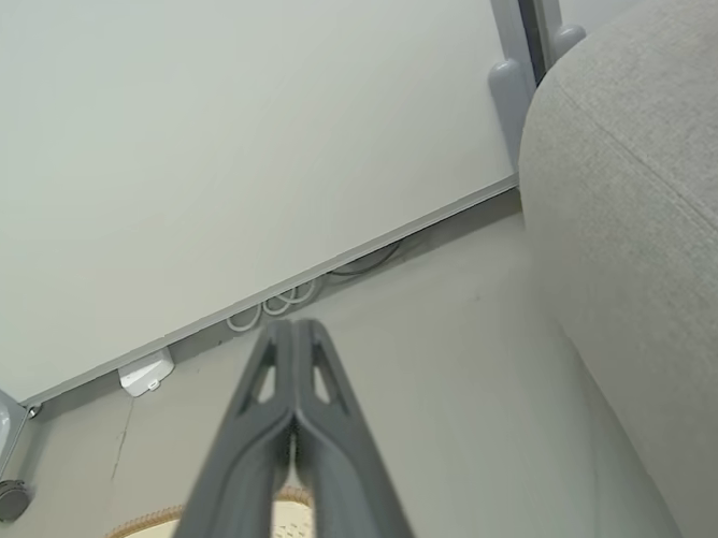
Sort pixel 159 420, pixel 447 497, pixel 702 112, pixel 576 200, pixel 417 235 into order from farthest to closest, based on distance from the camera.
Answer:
pixel 417 235
pixel 159 420
pixel 447 497
pixel 576 200
pixel 702 112

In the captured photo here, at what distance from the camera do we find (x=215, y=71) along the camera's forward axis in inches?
24.40

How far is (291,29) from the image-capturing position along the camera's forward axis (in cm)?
61.2

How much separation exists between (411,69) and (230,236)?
1.072 ft

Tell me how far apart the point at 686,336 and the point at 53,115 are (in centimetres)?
66.5

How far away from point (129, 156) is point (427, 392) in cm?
48.3

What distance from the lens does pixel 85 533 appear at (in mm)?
689

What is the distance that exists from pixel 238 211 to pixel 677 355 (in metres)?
0.579

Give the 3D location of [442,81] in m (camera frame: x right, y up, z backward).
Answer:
(0.100, 0.232, -0.683)

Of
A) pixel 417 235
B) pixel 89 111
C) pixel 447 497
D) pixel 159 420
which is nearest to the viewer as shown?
pixel 447 497

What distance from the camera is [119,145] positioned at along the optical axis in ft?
2.116

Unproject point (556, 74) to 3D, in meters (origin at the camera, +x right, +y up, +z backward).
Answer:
(0.147, 0.147, -0.425)

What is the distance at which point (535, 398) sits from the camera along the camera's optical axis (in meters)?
0.601

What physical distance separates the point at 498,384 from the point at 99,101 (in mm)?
582

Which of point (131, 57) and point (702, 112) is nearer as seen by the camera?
point (702, 112)

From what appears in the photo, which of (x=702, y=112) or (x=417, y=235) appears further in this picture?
(x=417, y=235)

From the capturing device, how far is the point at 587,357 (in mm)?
445

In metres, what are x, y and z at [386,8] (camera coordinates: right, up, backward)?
(0.028, 0.294, -0.618)

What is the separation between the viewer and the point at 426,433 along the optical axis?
0.619 metres

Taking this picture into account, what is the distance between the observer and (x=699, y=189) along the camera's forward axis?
268 millimetres

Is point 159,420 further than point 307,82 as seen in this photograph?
Yes

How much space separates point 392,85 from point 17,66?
44.0 centimetres

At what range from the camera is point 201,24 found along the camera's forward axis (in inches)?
23.14
